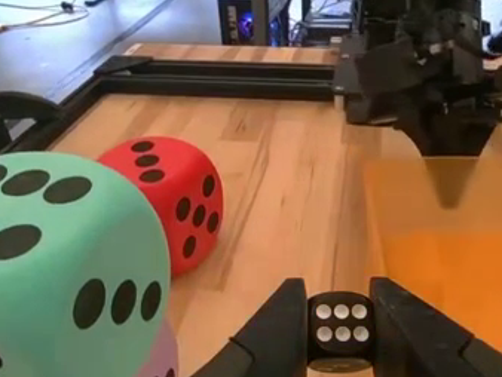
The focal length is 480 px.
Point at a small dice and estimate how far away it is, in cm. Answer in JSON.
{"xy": [340, 307], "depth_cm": 9.8}
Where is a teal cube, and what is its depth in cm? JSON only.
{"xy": [6, 284], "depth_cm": 14.1}
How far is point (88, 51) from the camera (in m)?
3.148
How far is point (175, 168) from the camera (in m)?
0.333
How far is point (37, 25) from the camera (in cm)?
361.7
